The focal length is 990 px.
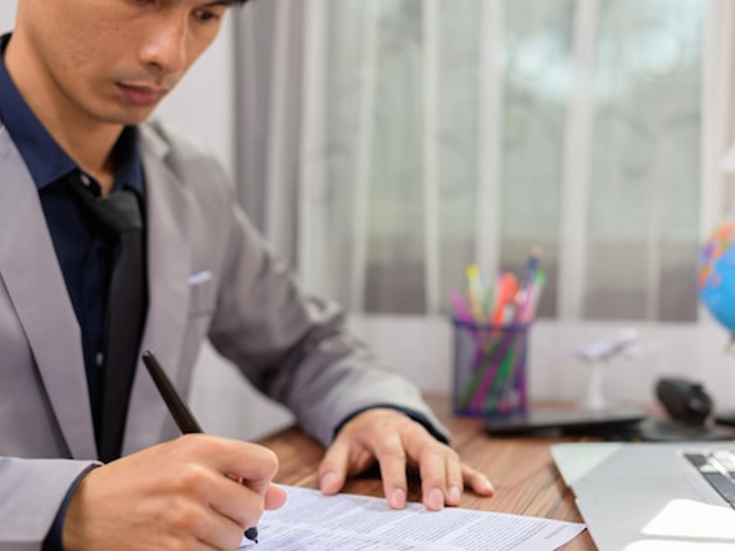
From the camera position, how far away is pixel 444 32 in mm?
1570

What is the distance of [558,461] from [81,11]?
2.13 feet

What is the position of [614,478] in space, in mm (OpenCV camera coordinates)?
(227, 186, 902)

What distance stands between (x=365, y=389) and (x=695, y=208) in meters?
0.67

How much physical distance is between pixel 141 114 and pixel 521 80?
71cm

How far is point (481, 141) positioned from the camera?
5.06 ft

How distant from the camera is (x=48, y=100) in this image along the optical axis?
1051 millimetres

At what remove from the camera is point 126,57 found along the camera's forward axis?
3.27 feet

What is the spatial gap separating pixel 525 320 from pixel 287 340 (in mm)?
324

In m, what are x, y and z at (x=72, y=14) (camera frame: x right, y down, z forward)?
(-0.29, -0.26, 0.98)

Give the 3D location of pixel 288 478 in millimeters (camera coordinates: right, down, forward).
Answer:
(-78, 200, 977)

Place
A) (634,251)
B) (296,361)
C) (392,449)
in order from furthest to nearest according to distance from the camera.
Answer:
(634,251) > (296,361) > (392,449)

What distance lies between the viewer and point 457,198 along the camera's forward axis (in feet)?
5.18

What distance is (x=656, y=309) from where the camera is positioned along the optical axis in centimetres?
149

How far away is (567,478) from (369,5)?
91 cm

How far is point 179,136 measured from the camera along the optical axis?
127cm

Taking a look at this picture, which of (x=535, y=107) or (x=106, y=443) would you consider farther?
(x=535, y=107)

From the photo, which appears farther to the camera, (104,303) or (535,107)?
(535,107)

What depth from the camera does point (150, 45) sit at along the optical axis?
39.2 inches

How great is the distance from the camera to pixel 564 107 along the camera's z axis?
1.53 meters

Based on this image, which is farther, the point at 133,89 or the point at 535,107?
the point at 535,107

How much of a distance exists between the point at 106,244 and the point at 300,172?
2.00ft

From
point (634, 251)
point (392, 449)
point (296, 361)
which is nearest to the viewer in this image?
point (392, 449)
